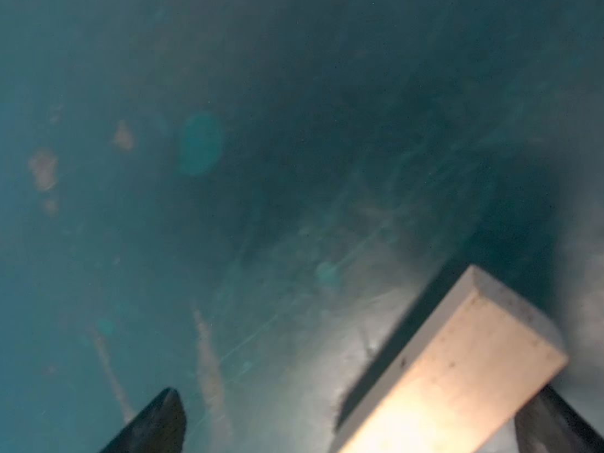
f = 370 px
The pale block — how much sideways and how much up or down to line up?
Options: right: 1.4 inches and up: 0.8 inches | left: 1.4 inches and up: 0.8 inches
right: 1.4 inches and up: 0.8 inches
